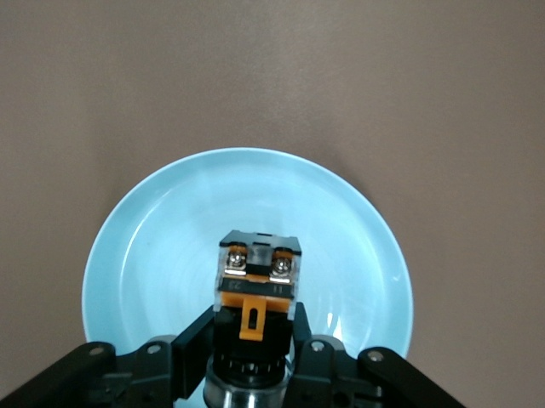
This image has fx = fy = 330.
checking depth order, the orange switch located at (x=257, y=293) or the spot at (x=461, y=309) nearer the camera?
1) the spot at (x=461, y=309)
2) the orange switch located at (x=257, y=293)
2) the orange switch located at (x=257, y=293)
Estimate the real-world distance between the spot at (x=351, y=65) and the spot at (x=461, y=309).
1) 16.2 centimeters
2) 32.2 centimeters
1) 16.2 centimeters
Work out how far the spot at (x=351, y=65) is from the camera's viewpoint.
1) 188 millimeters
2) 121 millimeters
1) 188 millimeters
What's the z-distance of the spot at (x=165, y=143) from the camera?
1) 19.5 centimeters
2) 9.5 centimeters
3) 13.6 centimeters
1) 19.5 centimeters
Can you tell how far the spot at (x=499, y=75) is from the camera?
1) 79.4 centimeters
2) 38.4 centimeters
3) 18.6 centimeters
3) 18.6 centimeters
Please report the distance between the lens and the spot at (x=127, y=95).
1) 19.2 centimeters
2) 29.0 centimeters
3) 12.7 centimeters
1) 19.2 centimeters
